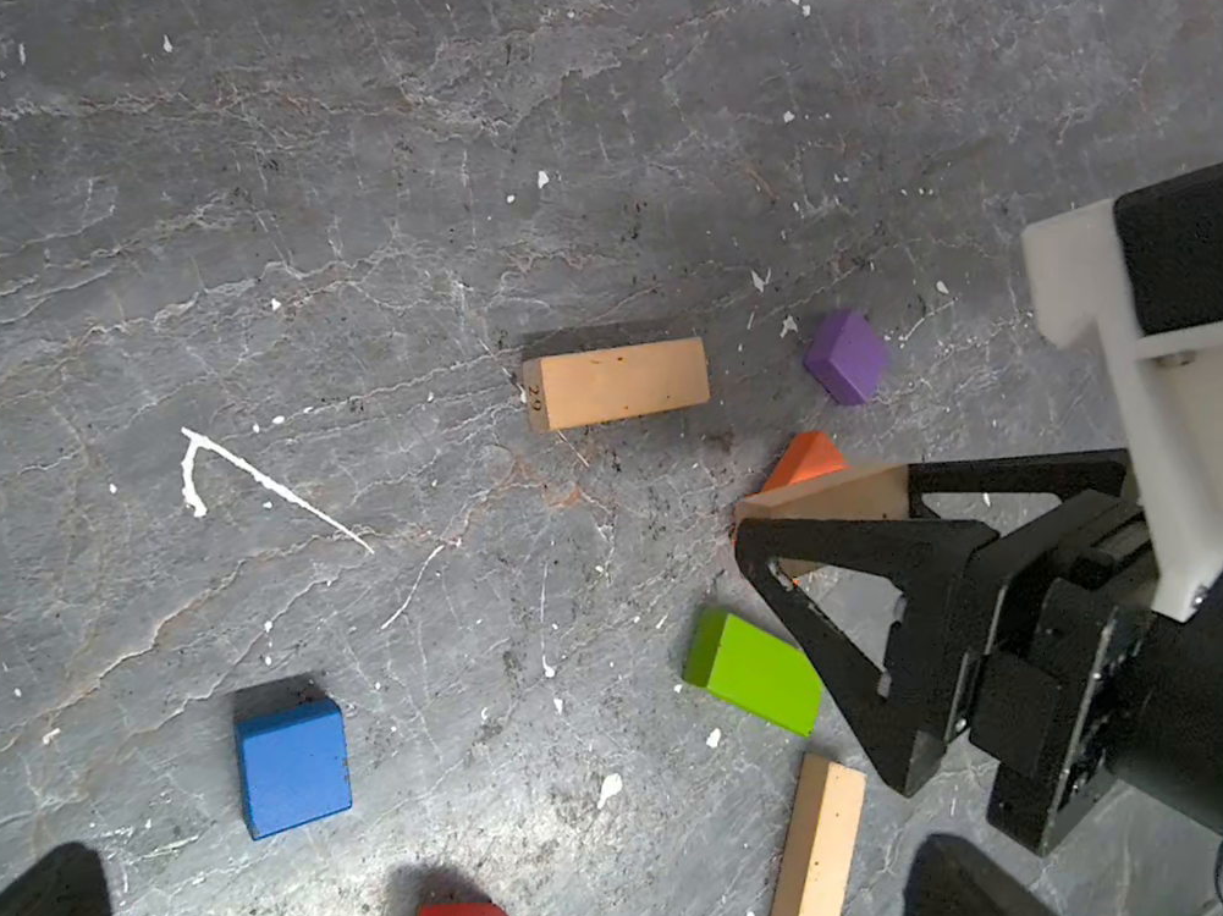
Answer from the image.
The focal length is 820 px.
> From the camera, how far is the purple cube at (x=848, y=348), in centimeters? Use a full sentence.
Along the camera's viewing axis, the purple cube at (x=848, y=348) is 36.3cm out.
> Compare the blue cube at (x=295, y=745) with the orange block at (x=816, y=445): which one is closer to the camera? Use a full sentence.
The blue cube at (x=295, y=745) and the orange block at (x=816, y=445) differ in depth, and the closer of them is the blue cube.
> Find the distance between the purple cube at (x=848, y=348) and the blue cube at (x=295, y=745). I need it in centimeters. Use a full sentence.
The 3D distance between the purple cube at (x=848, y=348) and the blue cube at (x=295, y=745) comes to 27.2cm.
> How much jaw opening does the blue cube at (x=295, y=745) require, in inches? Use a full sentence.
From the image, the width of the blue cube at (x=295, y=745) is estimated at 1.2in.
